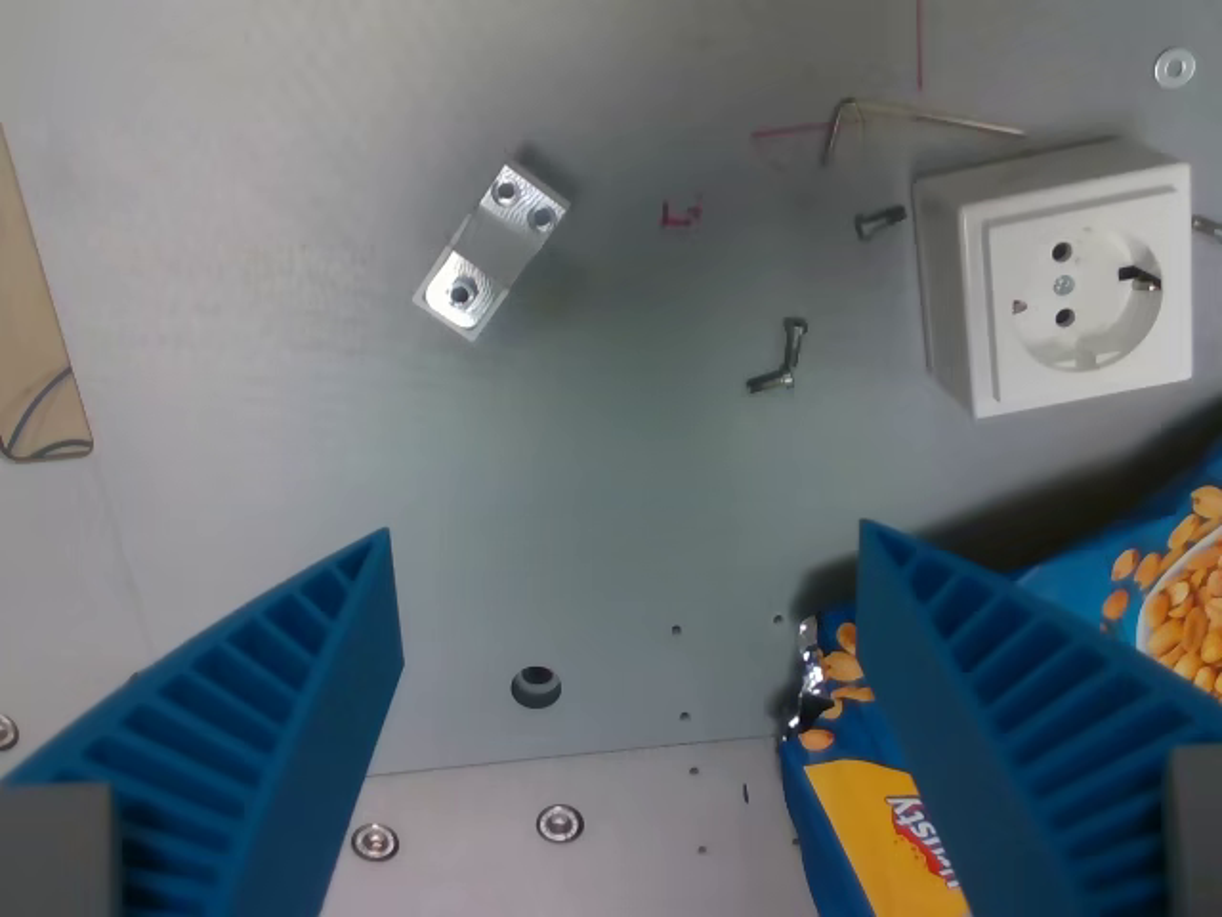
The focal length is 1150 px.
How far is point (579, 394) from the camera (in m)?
0.38
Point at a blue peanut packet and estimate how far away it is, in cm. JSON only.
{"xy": [1148, 610], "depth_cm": 36.9}
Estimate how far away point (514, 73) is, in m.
0.34
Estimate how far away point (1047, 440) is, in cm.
39.2
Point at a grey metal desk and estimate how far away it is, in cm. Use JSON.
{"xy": [629, 518], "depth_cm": 40.1}
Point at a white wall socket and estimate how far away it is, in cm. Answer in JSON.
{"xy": [1060, 279], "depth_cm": 33.3}
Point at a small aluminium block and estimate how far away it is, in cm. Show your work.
Location: (491, 251)
Edge pixels: (441, 320), (541, 180)
Size in the image = sqrt((541 - 441)^2 + (320 - 180)^2) = 172 px
True size ≈ 5.2 cm
Depth = focal length * true size / size in the image = 1150 * 5.2 / 172 = 34.8 cm
